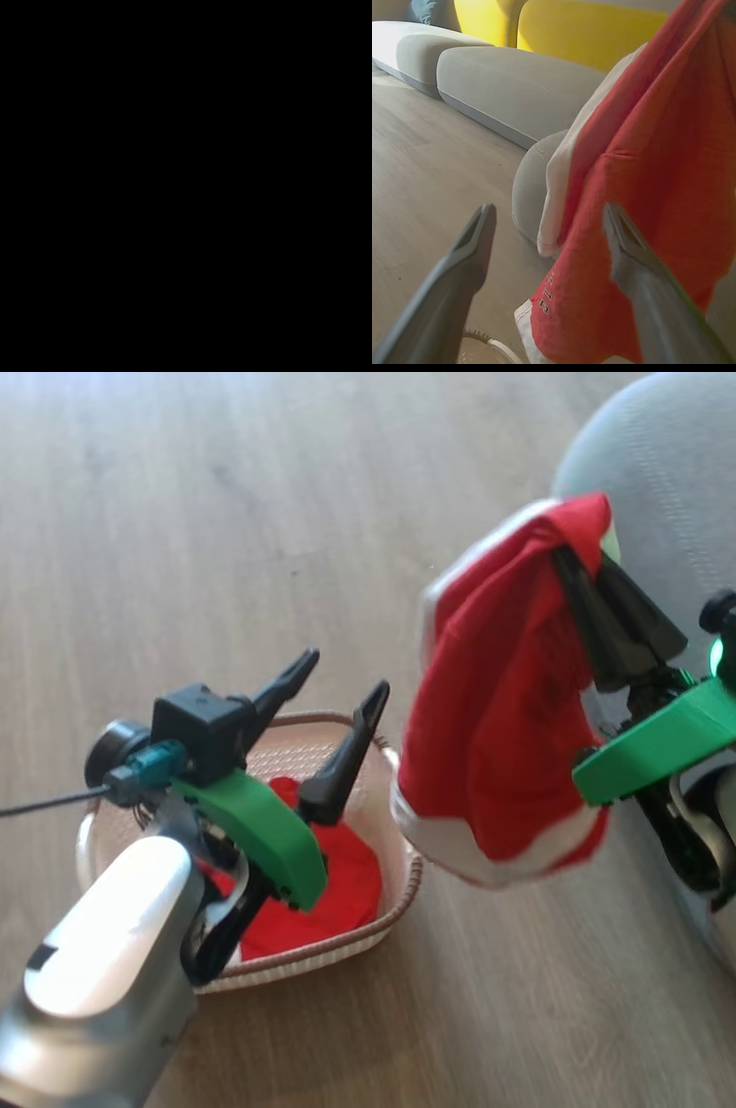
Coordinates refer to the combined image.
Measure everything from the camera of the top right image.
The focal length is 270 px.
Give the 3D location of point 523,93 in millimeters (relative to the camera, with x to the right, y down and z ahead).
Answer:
(-130, -363, 1106)

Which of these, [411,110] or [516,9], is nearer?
[411,110]

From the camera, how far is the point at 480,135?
1.34 m

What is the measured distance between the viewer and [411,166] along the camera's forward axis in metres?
1.05

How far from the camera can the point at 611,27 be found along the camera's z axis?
1.31 m

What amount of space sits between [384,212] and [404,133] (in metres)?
0.56

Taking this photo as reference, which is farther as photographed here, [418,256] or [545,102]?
[545,102]

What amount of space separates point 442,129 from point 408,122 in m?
0.18

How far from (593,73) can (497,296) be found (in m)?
0.99

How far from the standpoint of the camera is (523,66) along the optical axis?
47.73 inches

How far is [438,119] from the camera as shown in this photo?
4.743ft

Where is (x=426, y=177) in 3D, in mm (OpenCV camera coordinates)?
(-472, -16, 1001)

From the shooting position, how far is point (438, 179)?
1005 millimetres

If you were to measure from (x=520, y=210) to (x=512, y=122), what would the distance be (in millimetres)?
627

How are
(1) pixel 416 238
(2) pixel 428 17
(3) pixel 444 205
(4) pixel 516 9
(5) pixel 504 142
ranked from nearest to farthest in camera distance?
(1) pixel 416 238 < (3) pixel 444 205 < (5) pixel 504 142 < (4) pixel 516 9 < (2) pixel 428 17

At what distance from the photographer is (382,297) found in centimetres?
60.7

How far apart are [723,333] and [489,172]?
90.1 cm

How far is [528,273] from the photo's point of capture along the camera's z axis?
2.357 feet

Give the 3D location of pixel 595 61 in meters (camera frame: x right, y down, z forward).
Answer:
(0.218, -0.635, 1.408)

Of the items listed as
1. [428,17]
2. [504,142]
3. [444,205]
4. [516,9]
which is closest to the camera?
[444,205]

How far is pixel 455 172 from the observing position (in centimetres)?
105.5

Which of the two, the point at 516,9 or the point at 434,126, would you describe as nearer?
the point at 434,126

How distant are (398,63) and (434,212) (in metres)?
1.34
